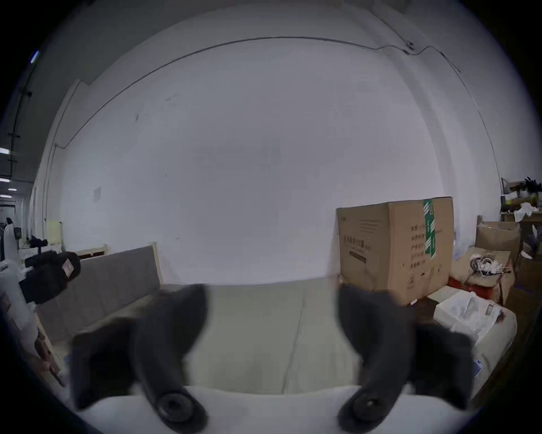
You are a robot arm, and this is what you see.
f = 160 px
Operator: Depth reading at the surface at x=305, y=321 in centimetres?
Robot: 60.5
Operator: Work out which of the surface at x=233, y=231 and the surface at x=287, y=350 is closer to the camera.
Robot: surface at x=287, y=350
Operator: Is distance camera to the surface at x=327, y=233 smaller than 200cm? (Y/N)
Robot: Y
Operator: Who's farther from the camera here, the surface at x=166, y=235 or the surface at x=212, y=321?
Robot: surface at x=166, y=235
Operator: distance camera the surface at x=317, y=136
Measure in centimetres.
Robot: 112.0
